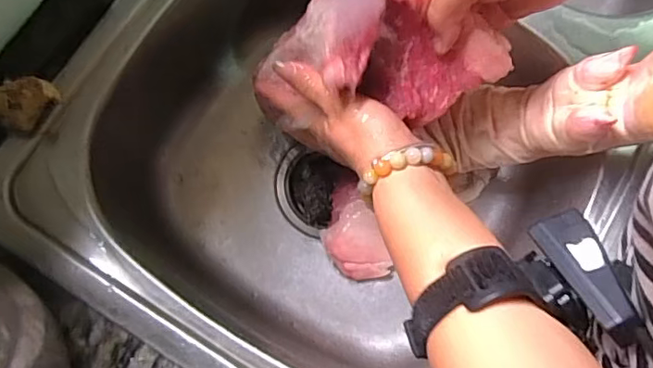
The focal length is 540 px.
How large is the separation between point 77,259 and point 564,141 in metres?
0.350

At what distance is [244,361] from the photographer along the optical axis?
14.74 inches

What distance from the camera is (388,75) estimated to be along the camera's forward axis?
37.8cm

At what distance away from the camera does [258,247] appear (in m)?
0.533

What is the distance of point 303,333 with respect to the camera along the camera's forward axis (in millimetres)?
501

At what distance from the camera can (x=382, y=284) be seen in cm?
52.7

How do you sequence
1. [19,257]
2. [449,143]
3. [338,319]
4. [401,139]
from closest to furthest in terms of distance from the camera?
[401,139], [19,257], [449,143], [338,319]

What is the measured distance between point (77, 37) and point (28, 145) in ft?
0.293

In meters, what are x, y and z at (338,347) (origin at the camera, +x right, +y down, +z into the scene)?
(0.011, 0.150, 0.502)

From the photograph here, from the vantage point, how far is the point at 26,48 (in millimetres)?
405

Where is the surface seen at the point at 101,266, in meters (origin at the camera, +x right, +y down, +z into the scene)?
(-0.159, 0.058, 0.383)

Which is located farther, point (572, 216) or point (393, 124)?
point (393, 124)

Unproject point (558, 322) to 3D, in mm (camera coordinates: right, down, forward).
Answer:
(115, 68, 271)

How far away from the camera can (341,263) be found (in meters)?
0.508

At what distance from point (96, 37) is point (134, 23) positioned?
0.100 ft

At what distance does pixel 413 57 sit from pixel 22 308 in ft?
0.967

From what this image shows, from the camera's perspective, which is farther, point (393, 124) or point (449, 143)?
point (449, 143)

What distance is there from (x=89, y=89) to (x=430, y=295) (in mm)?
296

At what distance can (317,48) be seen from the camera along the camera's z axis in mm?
375

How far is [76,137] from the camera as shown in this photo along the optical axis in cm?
40.4

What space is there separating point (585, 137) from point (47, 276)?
1.241 feet

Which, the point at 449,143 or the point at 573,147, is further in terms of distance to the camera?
the point at 449,143

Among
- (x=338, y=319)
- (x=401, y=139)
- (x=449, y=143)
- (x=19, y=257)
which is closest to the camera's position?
(x=401, y=139)
